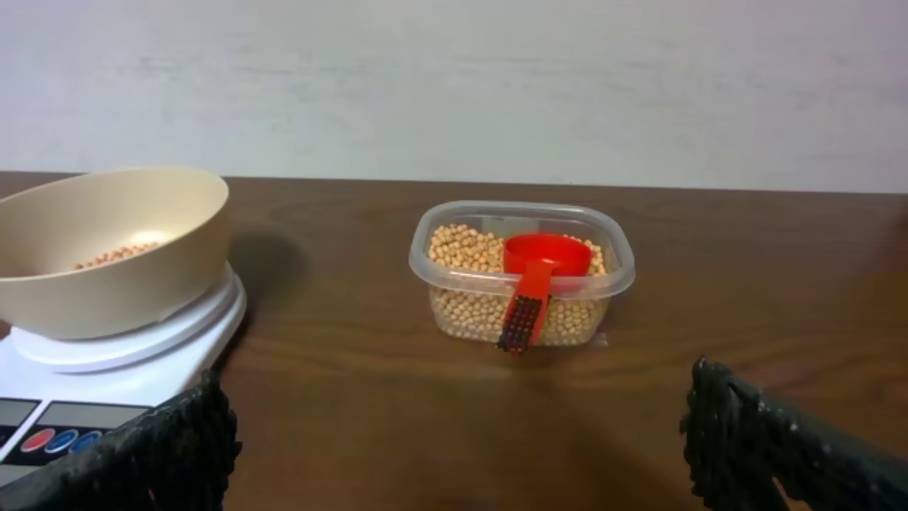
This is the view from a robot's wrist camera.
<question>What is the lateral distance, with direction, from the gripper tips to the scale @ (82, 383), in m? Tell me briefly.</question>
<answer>Measured left/right from the fingertips, the scale @ (82, 383) sits 0.232 metres left.</answer>
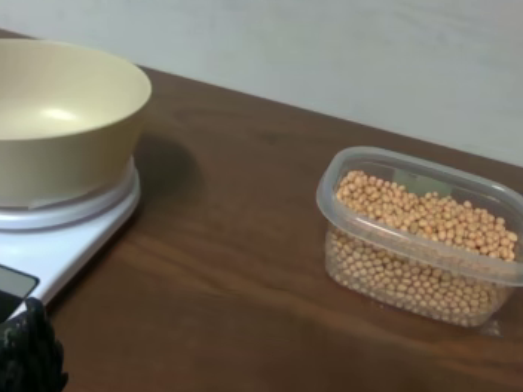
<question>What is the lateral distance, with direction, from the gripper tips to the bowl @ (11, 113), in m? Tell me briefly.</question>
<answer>Measured left/right from the fingertips, the bowl @ (11, 113) sits 0.225 metres left.</answer>
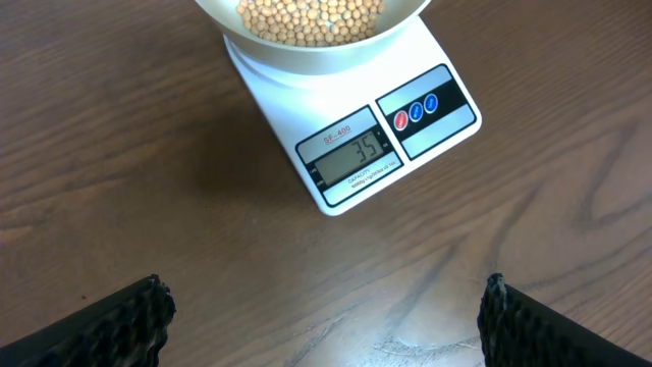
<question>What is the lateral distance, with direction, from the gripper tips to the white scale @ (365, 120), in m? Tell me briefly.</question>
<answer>Measured left/right from the fingertips, the white scale @ (365, 120) sits 0.028 metres right.</answer>
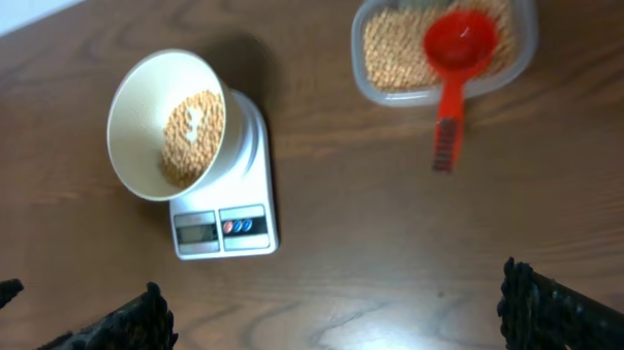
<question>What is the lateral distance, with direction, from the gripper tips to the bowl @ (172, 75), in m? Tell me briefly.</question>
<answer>Measured left/right from the fingertips, the bowl @ (172, 75) sits 0.183 metres left.</answer>
